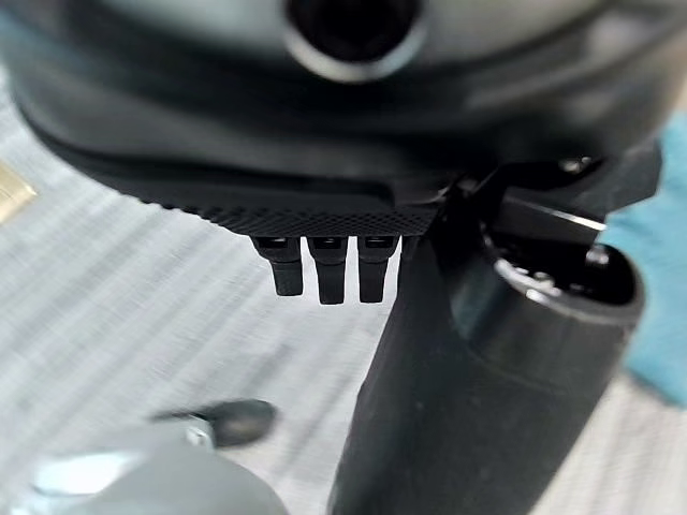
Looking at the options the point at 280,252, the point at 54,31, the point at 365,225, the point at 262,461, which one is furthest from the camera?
the point at 262,461

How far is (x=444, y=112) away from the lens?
1.99 inches

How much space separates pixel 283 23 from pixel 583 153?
5.2cm

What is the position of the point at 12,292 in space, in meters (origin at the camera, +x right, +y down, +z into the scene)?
(-0.577, 0.037, 0.533)

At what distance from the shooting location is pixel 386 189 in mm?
64

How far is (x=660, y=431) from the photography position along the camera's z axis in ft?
2.187

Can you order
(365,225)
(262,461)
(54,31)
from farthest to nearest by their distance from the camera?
(262,461) > (365,225) > (54,31)

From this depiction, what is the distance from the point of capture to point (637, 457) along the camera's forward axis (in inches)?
25.57

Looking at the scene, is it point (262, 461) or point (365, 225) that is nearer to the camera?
point (365, 225)

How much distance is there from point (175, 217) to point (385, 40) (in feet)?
2.136

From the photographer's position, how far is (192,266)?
58.5 cm

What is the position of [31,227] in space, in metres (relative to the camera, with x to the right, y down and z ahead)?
(-0.569, -0.073, 0.559)

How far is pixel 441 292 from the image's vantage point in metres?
0.063

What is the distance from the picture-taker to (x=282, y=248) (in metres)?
0.136

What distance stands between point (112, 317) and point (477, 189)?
0.661m

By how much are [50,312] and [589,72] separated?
73.9cm

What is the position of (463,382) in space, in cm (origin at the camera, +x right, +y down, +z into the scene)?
(2.0, 2.1, 6.1)

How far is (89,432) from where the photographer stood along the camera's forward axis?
50.9 centimetres

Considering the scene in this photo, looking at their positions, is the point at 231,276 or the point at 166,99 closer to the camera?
the point at 166,99

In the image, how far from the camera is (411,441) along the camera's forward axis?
0.231ft

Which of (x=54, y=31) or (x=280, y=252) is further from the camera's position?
(x=280, y=252)

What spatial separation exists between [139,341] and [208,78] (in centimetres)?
62.5

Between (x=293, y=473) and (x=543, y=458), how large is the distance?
1.921 feet
